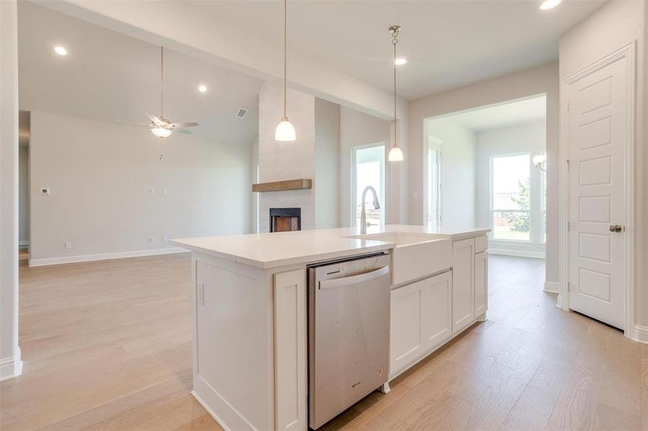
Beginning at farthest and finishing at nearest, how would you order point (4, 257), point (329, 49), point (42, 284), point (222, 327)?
1. point (42, 284)
2. point (329, 49)
3. point (4, 257)
4. point (222, 327)

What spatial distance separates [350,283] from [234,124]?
717 centimetres

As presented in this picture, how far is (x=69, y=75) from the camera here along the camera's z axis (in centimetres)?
523

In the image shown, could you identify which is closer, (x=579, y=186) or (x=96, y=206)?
(x=579, y=186)

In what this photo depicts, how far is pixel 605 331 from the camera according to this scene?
2781 mm

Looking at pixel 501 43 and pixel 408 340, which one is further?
pixel 501 43

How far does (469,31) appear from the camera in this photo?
3.29 metres

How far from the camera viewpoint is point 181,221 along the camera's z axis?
7785 millimetres

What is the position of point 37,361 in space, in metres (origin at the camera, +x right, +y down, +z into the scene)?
(-2.10, 1.07, 2.31)

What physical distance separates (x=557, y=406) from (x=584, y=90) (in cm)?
297

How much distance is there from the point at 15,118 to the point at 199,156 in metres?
6.12

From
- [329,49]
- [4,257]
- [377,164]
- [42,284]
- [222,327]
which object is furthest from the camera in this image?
[377,164]

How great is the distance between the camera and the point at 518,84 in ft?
14.0

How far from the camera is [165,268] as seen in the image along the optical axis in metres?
5.75

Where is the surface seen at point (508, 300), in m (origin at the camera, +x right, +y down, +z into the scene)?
(2.20, 1.01, 3.75)

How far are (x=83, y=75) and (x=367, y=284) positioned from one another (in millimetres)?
6203

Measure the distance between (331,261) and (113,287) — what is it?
13.8 feet

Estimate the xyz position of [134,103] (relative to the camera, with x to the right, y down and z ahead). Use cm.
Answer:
(-376, -224, 627)

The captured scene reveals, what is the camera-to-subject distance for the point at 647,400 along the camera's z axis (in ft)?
5.88

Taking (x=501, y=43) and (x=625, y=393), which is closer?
(x=625, y=393)

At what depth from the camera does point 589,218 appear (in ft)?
10.0

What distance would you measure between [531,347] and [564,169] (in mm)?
1966

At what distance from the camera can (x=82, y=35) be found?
4426 millimetres
